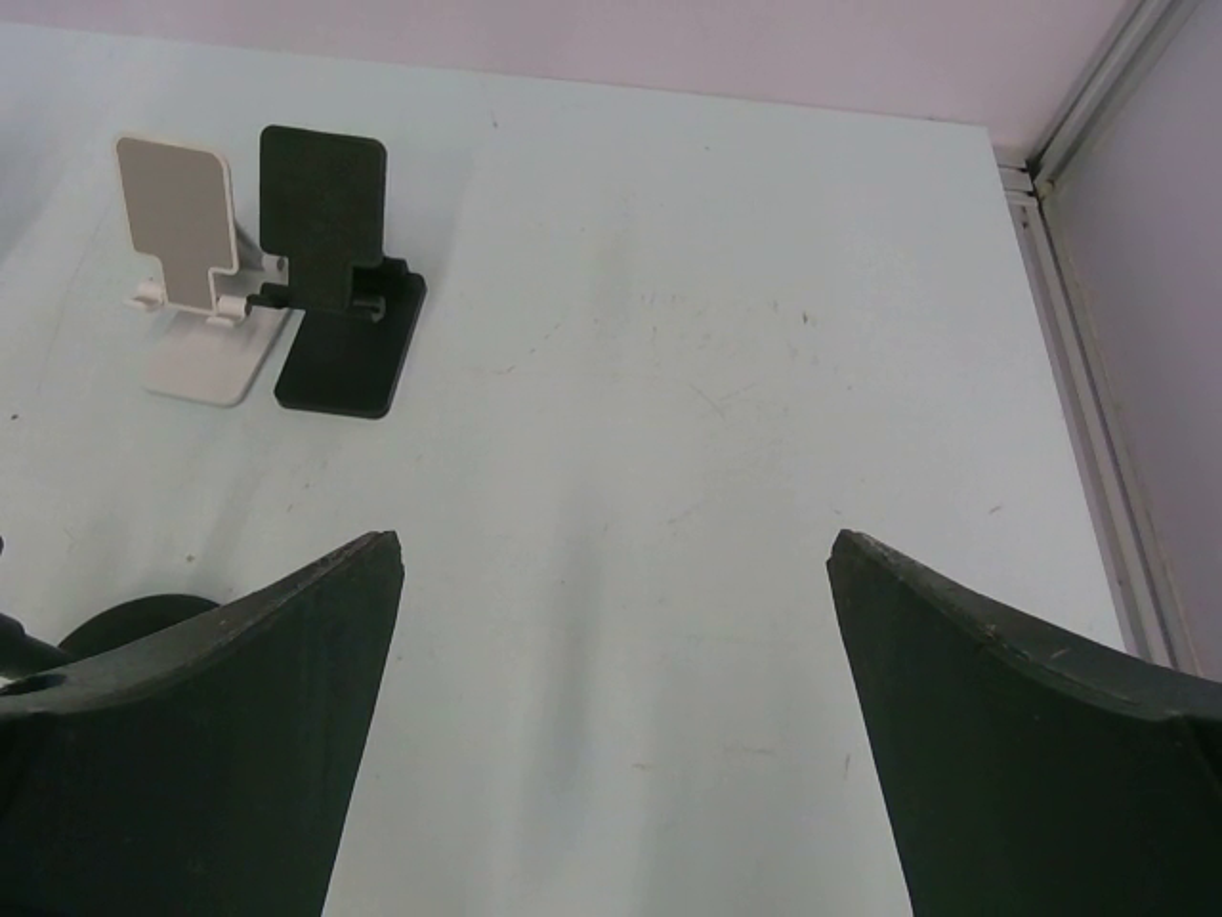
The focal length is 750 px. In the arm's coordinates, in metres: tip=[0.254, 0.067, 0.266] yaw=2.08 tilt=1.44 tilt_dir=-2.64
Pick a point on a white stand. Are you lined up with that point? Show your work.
White stand: at (210, 354)
Where the gripper would land if lowered straight down: (596, 767)
Error right in the picture: about -0.242 m
Error up in the picture: about 0.235 m
Picture right, in the arm's axes = (cos(yaw), sin(yaw)) = (cos(2.08), sin(2.08)) = (-0.487, 0.873)
Picture up, in the arm's axes = (-sin(yaw), cos(yaw)) = (-0.873, -0.487)
Move = error right * picture right + error up * picture up = -0.242 * (-0.487, 0.873) + 0.235 * (-0.873, -0.487) = (-0.087, -0.326) m
New position = tip + move = (0.254, 0.067) + (-0.087, -0.326) = (0.167, -0.259) m
Distance to move = sqrt((-0.087)^2 + (-0.326)^2) = 0.337 m
Lined up (within 0.02 m)? 0.337 >= 0.02, so no
